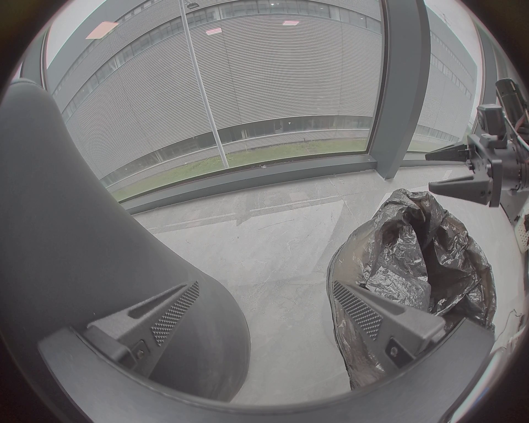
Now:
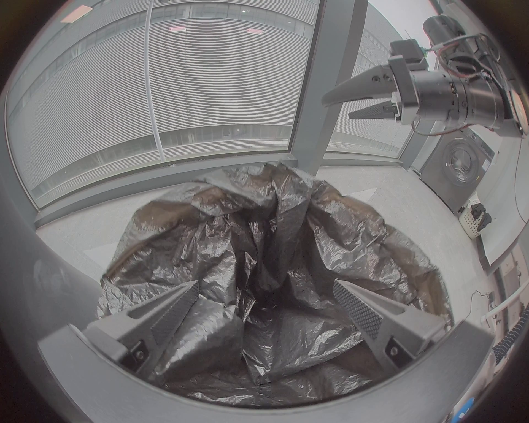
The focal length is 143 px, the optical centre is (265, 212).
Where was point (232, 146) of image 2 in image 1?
[317, 148]
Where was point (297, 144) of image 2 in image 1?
[376, 146]
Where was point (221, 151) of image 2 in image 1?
[307, 153]
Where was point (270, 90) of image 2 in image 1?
[352, 94]
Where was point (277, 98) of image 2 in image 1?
[358, 101]
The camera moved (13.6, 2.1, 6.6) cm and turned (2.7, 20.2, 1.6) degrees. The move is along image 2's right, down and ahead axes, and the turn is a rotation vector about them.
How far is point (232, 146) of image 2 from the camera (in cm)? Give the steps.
Match in image 1: (317, 148)
Lens distortion: too large to triangulate
Depth by eye ~ 53.0 cm
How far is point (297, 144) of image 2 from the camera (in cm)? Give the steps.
Match in image 1: (376, 146)
Lens distortion: too large to triangulate
Depth by eye ~ 57.0 cm
